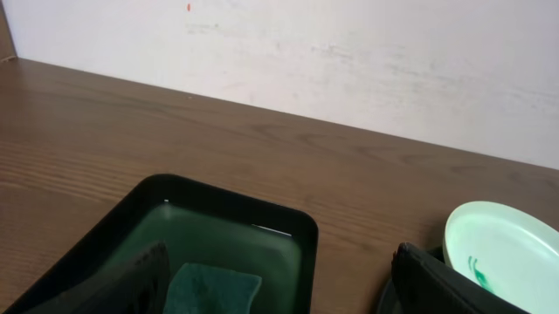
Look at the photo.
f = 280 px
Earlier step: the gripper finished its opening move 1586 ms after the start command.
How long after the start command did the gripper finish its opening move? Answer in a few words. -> 1586 ms
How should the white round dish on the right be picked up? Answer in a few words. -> Grip its rim gently
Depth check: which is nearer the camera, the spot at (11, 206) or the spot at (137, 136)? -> the spot at (11, 206)
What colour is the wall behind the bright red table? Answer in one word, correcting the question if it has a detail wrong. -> Brown
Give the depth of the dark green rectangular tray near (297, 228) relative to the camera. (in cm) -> 29.9 cm
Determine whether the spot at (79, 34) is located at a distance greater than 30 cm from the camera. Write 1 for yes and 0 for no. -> 1
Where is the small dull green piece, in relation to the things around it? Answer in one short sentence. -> It is lying in the dark tray.
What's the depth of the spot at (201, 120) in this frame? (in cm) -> 50.6 cm
